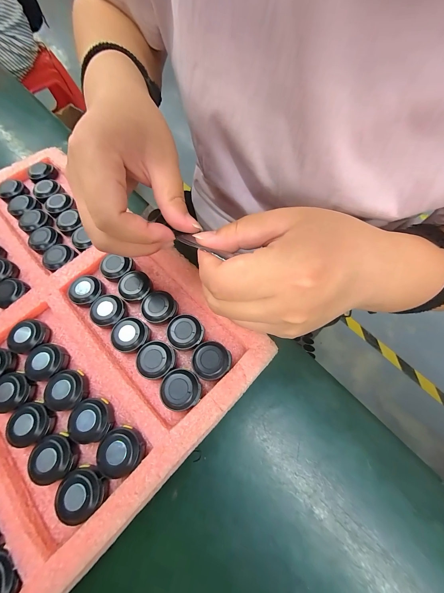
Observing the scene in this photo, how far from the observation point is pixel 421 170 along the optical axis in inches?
5.66

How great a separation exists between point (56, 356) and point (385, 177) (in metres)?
0.278

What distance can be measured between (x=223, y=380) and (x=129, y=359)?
0.082m

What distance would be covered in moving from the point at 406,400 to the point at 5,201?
1.156 metres

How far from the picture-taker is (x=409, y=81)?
12.4 centimetres

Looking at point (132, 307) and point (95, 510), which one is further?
point (132, 307)

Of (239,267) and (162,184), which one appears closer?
(239,267)

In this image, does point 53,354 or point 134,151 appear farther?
point 53,354

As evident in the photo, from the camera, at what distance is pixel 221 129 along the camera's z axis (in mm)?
196

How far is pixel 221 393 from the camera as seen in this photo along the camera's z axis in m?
0.169

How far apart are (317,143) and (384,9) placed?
6.0 cm

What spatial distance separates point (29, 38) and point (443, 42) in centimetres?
153.1

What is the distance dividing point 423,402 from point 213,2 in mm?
1136

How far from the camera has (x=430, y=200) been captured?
0.149 meters

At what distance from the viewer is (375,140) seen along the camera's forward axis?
0.145 m

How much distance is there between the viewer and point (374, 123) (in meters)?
0.140

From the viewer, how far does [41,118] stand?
0.359 m

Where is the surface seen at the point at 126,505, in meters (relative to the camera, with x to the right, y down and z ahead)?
(-0.060, 0.131, 0.145)

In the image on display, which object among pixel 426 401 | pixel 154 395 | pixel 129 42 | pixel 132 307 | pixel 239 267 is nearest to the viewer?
pixel 239 267

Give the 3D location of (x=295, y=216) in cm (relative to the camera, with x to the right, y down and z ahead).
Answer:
(4.2, -4.6, 13.2)

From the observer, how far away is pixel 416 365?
2.861ft

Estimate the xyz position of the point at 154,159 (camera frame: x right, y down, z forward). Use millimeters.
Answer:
(-44, -90, 151)

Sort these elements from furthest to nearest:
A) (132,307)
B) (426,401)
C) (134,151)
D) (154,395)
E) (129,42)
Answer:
(426,401) → (129,42) → (132,307) → (154,395) → (134,151)
